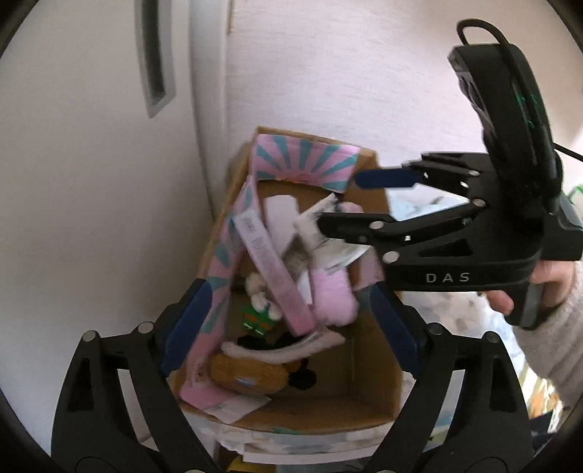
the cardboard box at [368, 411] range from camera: 5.9 inches.
